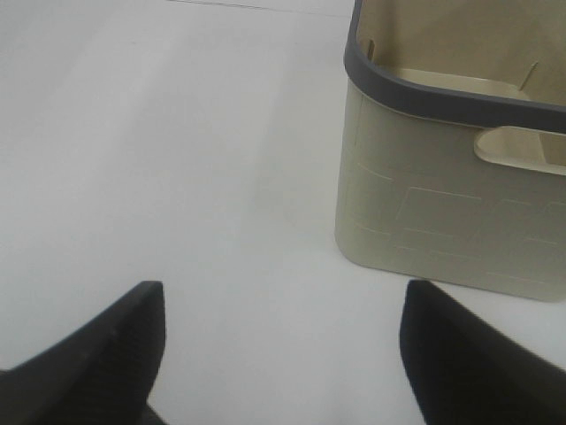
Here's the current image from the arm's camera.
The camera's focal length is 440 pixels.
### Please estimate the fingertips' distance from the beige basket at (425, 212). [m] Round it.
0.22 m.

